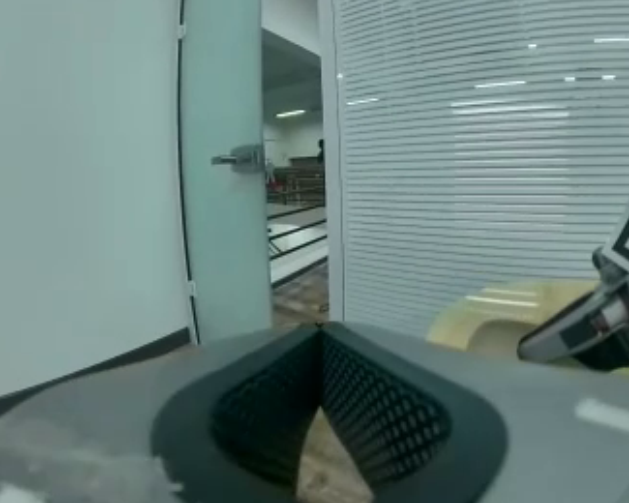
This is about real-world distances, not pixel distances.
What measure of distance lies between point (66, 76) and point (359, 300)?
57.17 inches

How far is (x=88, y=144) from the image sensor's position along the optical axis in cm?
98.6

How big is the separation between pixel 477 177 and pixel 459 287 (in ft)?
1.021

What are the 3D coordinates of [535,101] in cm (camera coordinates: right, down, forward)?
(55.0, -33.0, 55.2)

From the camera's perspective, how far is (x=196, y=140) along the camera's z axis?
111.9 cm

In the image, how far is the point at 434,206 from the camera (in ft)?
2.529

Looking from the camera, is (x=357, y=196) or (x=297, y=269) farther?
(x=297, y=269)

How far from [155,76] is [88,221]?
768 millimetres

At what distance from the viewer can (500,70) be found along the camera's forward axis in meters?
0.566

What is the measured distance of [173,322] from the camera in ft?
5.038

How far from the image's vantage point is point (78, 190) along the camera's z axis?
1009 mm

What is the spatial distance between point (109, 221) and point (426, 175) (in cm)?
129.6

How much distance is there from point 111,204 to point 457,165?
136.5 centimetres

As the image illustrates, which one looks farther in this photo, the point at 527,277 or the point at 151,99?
the point at 151,99

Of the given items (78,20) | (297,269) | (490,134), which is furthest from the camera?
(297,269)

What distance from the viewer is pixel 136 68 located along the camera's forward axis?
104.9 cm

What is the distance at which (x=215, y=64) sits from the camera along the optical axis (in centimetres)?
82.5

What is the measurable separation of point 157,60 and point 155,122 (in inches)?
12.73

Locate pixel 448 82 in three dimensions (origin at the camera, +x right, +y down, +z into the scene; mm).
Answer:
(362, -426, 641)

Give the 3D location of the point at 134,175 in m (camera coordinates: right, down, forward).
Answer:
(-0.845, -0.320, 1.196)

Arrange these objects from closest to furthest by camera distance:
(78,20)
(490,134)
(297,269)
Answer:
(490,134) < (78,20) < (297,269)

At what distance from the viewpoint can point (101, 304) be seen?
1.194 meters

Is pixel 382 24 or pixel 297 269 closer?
pixel 382 24
